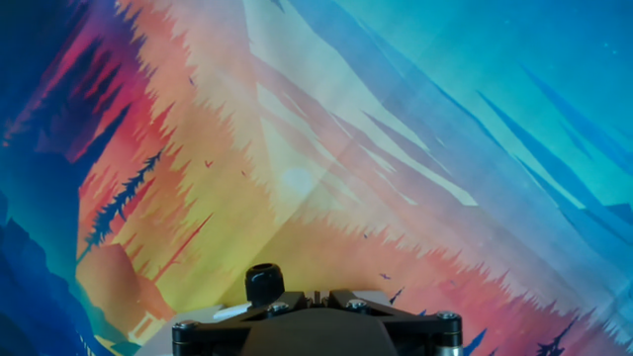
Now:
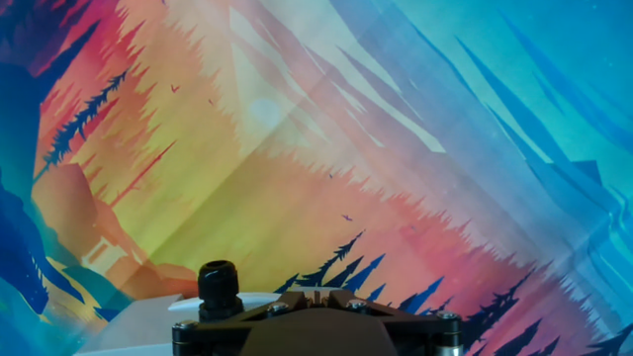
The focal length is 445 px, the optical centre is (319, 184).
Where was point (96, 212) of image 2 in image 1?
[140, 288]
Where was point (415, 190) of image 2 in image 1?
[451, 244]
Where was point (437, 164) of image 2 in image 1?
[471, 217]
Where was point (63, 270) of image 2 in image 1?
[112, 347]
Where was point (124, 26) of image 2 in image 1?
[155, 107]
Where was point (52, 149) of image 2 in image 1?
[93, 231]
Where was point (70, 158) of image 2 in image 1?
[112, 239]
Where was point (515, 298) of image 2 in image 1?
[561, 347]
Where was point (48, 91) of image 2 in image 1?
[86, 175]
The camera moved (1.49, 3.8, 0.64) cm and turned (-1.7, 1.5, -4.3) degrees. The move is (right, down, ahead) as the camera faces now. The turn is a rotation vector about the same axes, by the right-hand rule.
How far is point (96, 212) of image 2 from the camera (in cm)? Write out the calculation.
Match in image 1: (140, 288)
Lens distortion: small
With the camera's turn undone = (140, 288) rotated by (1.7, -1.5, 4.3) degrees = (121, 261)
Disparity in y = 261 − 212 = 49 px
Pixels from centre = 261 − 184 = 77 px
Depth = (focal length × move down − pixels from centre × move ahead) / disparity = (445 × 3.8 − 77 × 0.64) / 49 = (1691 − 49.28) / 49 = 1641.72 / 49 = 33.5 cm
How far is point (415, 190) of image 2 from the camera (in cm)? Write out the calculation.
Match in image 1: (451, 244)
Lens distortion: small
With the camera's turn undone = (451, 244) rotated by (1.7, -1.5, 4.3) degrees = (434, 239)
Disparity in y = 239 − 190 = 49 px
Pixels from centre = 239 − 184 = 55 px
Depth = (focal length × move down − pixels from centre × move ahead) / disparity = (445 × 3.8 − 55 × 0.64) / 49 = (1691 − 35.2) / 49 = 1655.8 / 49 = 33.8 cm
